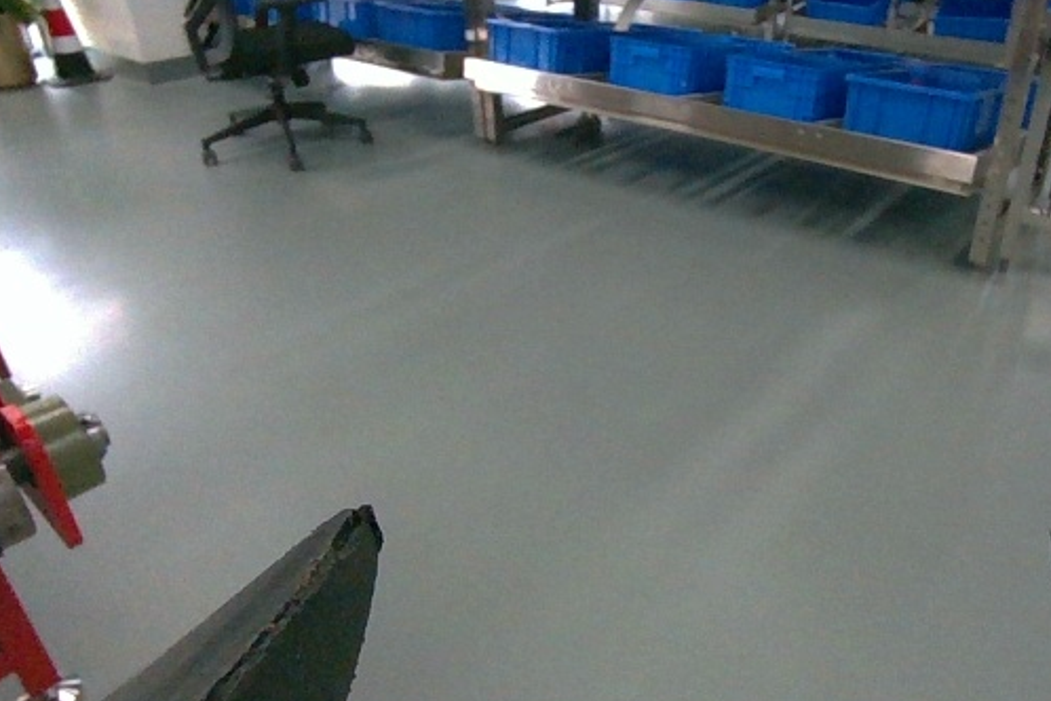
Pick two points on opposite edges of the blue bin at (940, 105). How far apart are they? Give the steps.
True span ≈ 41.1 cm
Edges: (849, 93), (999, 114)
Span in the image = √((999 − 849)² + (114 − 93)²) = 151 px
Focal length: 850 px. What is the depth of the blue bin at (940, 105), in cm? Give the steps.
Distance = focal length × true span / span in the image = 850 × 41.1 / 151 = 231.4 cm
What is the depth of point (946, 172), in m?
2.213
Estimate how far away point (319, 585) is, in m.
0.082
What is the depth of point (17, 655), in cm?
109.8
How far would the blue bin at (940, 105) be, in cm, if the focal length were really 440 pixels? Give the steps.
Distance = focal length × true span / span in the image = 440 × 41.1 / 151 = 119.8 cm
